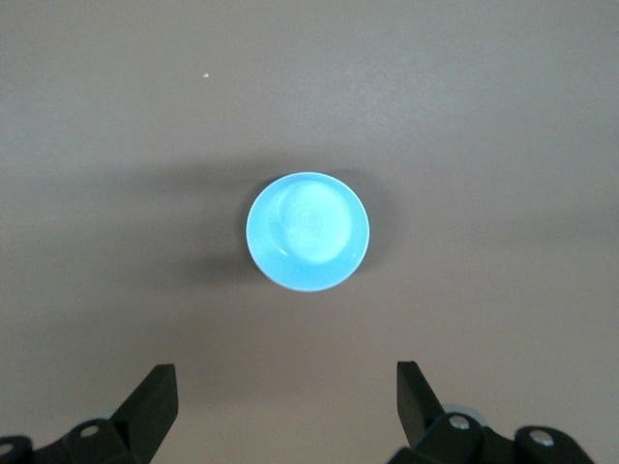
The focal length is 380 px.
> Estimate how far from the lens pixel (326, 183) is. Use a full sentence.
The distance from the camera to pixel (326, 183) is 384 mm.
> Estimate how far from the lens pixel (579, 201) is. Use a full sentence.
The distance from the camera to pixel (579, 201) is 392 mm.
> Estimate how far from the lens pixel (97, 79) is. Use a full sentence.
The distance from the camera to pixel (97, 79) is 367 mm.
> Estimate how far from the lens pixel (458, 136) is. Use a full sentence.
The distance from the camera to pixel (458, 136) is 377 mm.
> Estimate how far from the lens pixel (408, 426) is. Use a full sentence.
The distance from the camera to pixel (408, 426) is 131 mm.
> Estimate how far from the lens pixel (262, 123) is. Use a full sentence.
The distance from the camera to pixel (262, 123) is 376 mm.
> Please report the distance between the lens and pixel (218, 400). Use a full sentence.
Pixel (218, 400) is at a depth of 463 mm.
